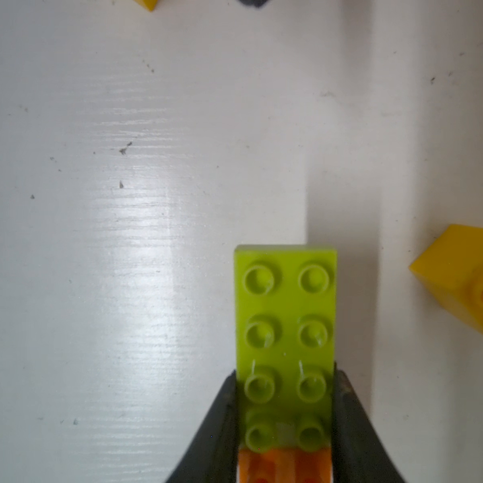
In the real world, the longest dimension of the green brick is about 6cm.
From where the picture was taken, the yellow cube seen at (478, 270) is about 11cm away.
The real-world width of the green brick is close to 3cm.
The camera is separated from the green brick by 8cm.
